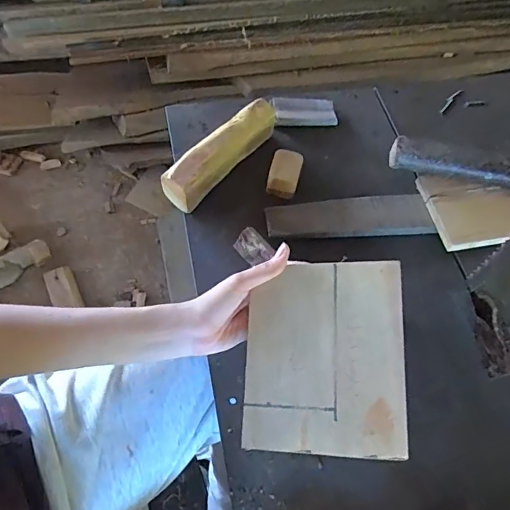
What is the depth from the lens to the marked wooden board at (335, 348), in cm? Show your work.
Edges: (325, 262), (325, 455)
Real span across the view: about 17.9 cm
Span in the image = 455 - 262 = 193 px
Focal length: about 430 px
Depth = focal length * real span / span in the image = 430 * 17.9 / 193 = 39.9 cm
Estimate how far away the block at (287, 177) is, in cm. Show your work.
Edges: (291, 150), (279, 197)
Real span across the view: about 6.2 cm
Span in the image = sqrt((291 - 279)^2 + (197 - 150)^2) = 49 px
Depth = focal length * real span / span in the image = 430 * 6.2 / 49 = 54.4 cm
